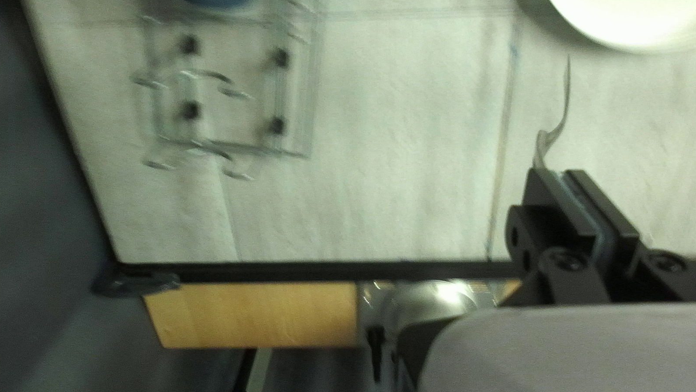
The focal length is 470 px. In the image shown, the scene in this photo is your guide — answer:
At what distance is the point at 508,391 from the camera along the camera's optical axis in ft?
0.220

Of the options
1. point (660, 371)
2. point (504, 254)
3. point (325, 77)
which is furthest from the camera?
point (504, 254)

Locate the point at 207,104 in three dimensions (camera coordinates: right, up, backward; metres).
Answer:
(-0.154, 0.100, -0.525)

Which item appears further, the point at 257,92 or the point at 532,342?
the point at 257,92

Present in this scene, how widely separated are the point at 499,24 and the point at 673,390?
434mm

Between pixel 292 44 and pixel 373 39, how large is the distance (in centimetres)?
8.2

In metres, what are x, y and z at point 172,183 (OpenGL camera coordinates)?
(-0.210, 0.014, -0.576)

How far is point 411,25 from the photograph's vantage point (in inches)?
17.92

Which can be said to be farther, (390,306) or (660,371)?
(390,306)

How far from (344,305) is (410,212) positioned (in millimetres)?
166

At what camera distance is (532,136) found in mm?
485

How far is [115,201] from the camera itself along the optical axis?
60.0cm

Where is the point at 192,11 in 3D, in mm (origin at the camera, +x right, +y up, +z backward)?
(-156, 186, -483)

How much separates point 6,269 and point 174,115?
219 millimetres

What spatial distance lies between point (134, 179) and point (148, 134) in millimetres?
64

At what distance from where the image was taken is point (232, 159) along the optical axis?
0.549 m

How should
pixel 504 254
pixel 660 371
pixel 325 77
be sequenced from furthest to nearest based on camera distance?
pixel 504 254, pixel 325 77, pixel 660 371

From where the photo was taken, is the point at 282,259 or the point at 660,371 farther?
the point at 282,259

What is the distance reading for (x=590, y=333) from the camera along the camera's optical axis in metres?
0.074

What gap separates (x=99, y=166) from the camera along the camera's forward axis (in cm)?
58.1

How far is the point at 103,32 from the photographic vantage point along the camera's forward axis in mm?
506

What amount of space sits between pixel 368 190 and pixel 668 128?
0.316 m

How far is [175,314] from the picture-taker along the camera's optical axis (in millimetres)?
670
